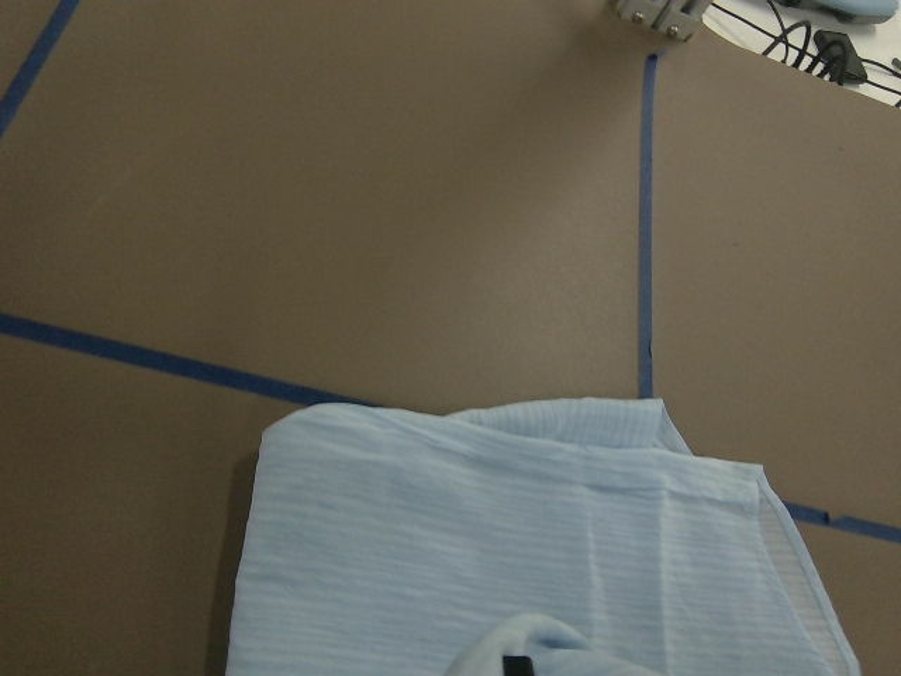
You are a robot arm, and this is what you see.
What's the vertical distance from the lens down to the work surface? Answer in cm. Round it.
34 cm
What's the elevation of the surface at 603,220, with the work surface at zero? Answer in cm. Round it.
0 cm
